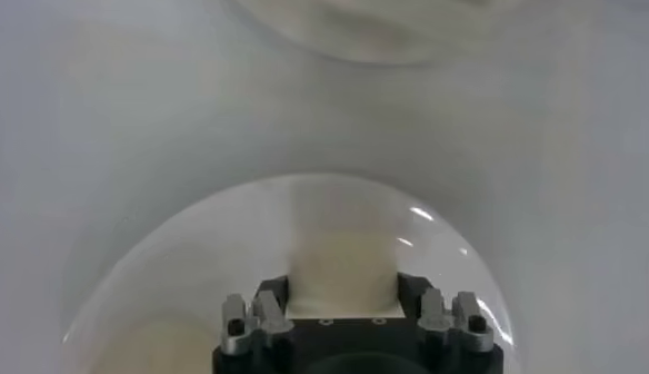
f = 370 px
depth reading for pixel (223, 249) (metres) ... 0.233
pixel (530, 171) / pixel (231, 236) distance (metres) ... 0.247
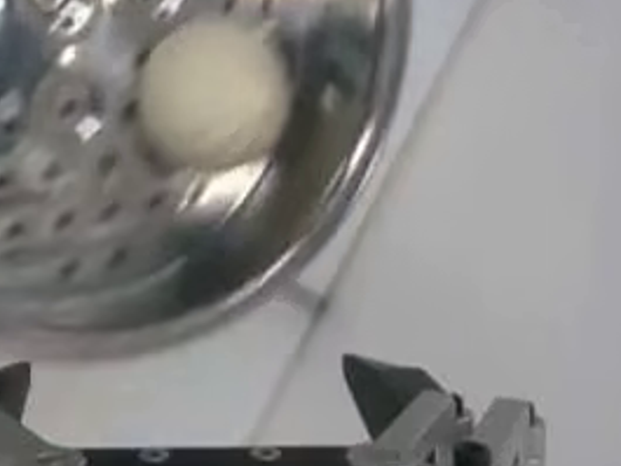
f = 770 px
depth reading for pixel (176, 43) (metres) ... 0.354
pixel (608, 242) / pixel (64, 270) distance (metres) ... 0.352
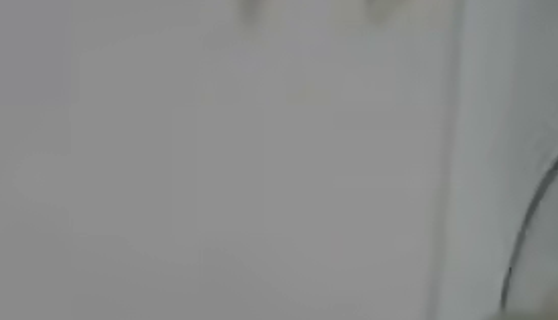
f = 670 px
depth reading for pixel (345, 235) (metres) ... 0.610
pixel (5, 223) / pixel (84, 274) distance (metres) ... 0.083
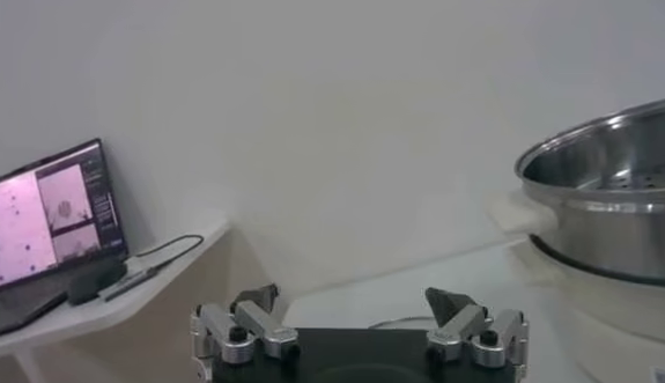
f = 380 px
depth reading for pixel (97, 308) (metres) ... 0.501
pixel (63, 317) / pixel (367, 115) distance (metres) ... 0.563
